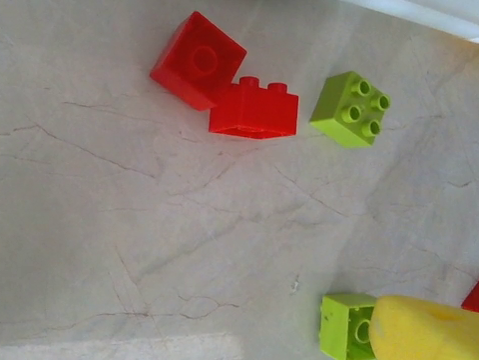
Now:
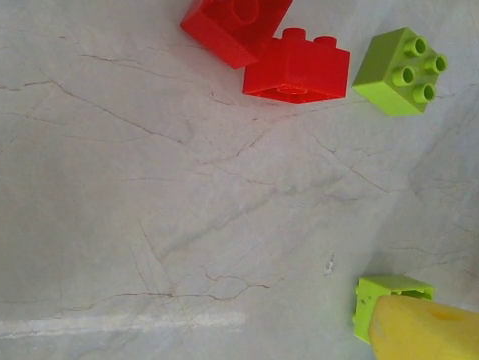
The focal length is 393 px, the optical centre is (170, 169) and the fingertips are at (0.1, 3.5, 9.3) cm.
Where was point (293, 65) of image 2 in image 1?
[247, 109]
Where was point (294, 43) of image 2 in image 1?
[248, 90]
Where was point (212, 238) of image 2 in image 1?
[183, 262]
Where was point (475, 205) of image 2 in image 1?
[431, 226]
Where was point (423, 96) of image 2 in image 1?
[370, 131]
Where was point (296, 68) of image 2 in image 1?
[250, 112]
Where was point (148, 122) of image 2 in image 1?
[123, 159]
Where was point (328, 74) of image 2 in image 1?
[280, 115]
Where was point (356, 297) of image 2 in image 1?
[320, 314]
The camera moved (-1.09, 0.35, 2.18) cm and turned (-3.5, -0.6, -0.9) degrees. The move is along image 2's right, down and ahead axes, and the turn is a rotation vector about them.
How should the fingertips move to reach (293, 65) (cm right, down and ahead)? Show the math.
Match in image 1: (247, 109)
Lens distortion: small
Without the rotation = (247, 109) rotated by (3.5, 0.6, 0.9) degrees = (253, 85)
Parallax in x = 253 - 293 = -40 px
Pixels from centre = 253 - 170 = 83 px
Depth = (focal length × move right - pixels from centre × move ahead) / parallax = (393 × (-1.09) - 83 × 2.18) / (-40) = (-428.37 - 180.94) / (-40) = -609.31 / (-40) = 15.2 cm
Right of the camera = (x - centre x) × depth / focal length = (293 - 170) × 15.2 / 393 = 4.8 cm
Down from the camera = (y - centre y) × depth / focal length = (65 - 169) × 15.2 / 393 = -4.0 cm
From the fingertips = (right, down, depth) - fingertips = (4.8, -4.0, 15.2) - (0.1, 3.5, 9.3) = (4.7, -7.5, 5.9) cm
Between the fingers? no
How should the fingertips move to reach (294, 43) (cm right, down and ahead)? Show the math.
Match in image 1: (248, 90)
Lens distortion: small
Without the rotation = (248, 90) rotated by (3.5, 0.6, 0.9) degrees = (255, 66)
Parallax in x = 255 - 294 = -39 px
Pixels from centre = 255 - 170 = 85 px
Depth = (focal length × move right - pixels from centre × move ahead) / parallax = (393 × (-1.09) - 85 × 2.18) / (-39) = (-428.37 - 185.3) / (-39) = -613.67 / (-39) = 15.7 cm
Right of the camera = (x - centre x) × depth / focal length = (294 - 170) × 15.7 / 393 = 5.0 cm
Down from the camera = (y - centre y) × depth / focal length = (43 - 169) × 15.7 / 393 = -5.0 cm
From the fingertips = (right, down, depth) - fingertips = (5.0, -5.0, 15.7) - (0.1, 3.5, 9.3) = (4.9, -8.5, 6.4) cm
Between the fingers? no
